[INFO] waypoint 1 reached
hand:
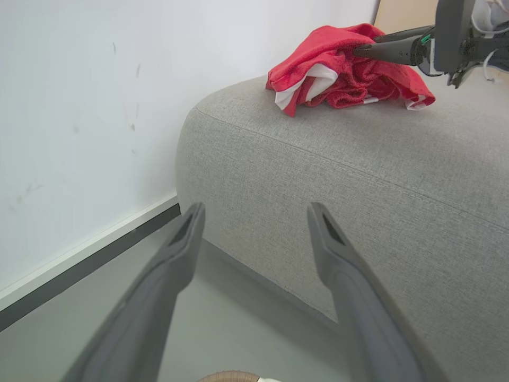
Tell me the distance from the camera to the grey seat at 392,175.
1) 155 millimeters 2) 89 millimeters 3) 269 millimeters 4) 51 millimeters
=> 3) 269 millimeters
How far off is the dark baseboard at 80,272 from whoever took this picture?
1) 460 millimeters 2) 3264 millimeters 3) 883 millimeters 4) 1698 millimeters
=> 1) 460 millimeters
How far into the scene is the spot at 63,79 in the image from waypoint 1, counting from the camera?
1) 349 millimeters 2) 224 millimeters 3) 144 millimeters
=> 1) 349 millimeters
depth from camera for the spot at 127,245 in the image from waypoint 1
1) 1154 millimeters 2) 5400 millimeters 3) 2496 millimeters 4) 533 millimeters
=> 4) 533 millimeters
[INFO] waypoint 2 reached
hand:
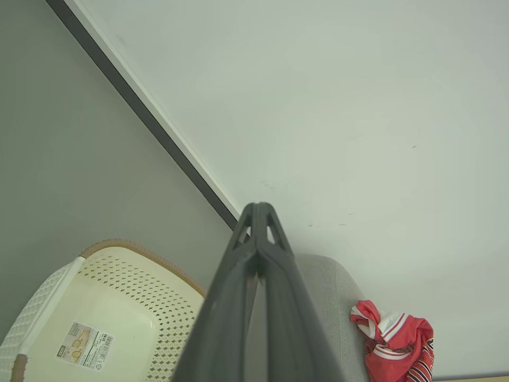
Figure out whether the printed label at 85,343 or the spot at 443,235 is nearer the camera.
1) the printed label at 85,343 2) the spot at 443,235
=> 1) the printed label at 85,343
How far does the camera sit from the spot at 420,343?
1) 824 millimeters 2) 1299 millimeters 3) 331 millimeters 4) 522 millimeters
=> 4) 522 millimeters
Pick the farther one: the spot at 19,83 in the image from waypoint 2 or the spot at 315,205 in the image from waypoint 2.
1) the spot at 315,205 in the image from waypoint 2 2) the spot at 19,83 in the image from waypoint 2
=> 1) the spot at 315,205 in the image from waypoint 2
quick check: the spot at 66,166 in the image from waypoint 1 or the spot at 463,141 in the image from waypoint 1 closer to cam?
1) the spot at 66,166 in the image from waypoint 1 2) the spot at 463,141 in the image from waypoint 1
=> 2) the spot at 463,141 in the image from waypoint 1
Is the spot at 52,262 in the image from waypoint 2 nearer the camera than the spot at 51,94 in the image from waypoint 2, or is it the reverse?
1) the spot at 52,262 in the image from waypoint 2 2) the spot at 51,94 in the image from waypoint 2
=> 1) the spot at 52,262 in the image from waypoint 2
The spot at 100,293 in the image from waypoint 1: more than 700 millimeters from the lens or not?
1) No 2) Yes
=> 1) No
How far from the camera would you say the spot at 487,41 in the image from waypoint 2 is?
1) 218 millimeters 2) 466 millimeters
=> 2) 466 millimeters
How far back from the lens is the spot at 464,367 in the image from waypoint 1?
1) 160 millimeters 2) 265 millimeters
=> 2) 265 millimeters
